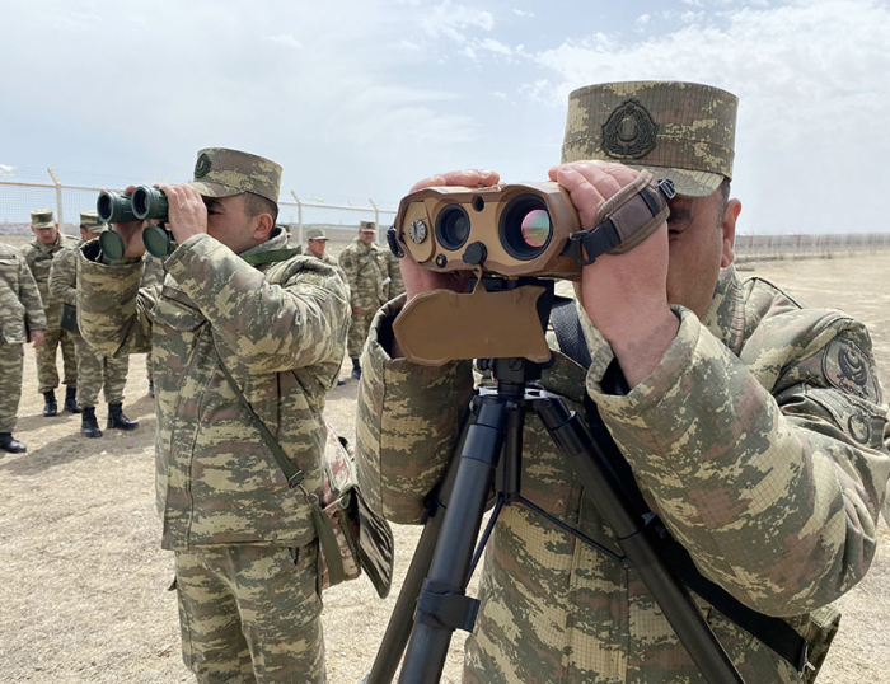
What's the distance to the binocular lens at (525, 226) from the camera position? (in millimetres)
About 825mm

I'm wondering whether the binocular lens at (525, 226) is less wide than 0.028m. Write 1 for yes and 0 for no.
0

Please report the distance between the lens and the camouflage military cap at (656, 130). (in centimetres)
About 98.8cm

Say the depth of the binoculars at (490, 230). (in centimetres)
About 85.0cm

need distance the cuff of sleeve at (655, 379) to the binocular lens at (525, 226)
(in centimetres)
About 20.1cm

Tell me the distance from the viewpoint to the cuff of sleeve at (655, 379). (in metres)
About 0.773m

